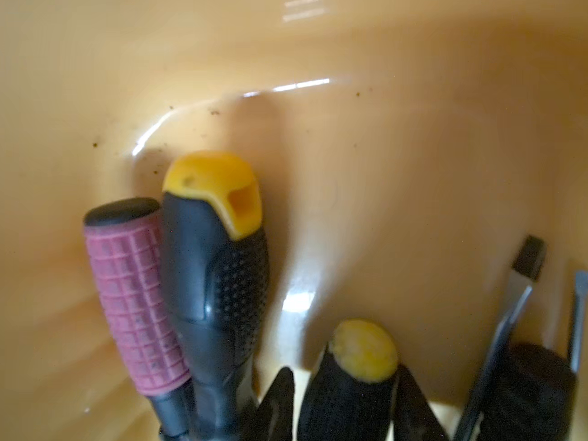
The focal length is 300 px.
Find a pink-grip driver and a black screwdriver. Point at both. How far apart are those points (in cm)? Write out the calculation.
Pink-grip driver: at (132, 298), depth ≈ 8.0 cm
Black screwdriver: at (361, 348), depth ≈ 8.3 cm
Gap in the image plane ≈ 6.2 cm
Depth gap = 8.3 - 8.0 = 0.3 cm
Distance = √(gap in the image plane² + depth gap²) = √(6.2² + 0.3²) = 6.2 cm
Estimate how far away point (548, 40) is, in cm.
6.5
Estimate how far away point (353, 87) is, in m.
0.076
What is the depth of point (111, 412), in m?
0.097
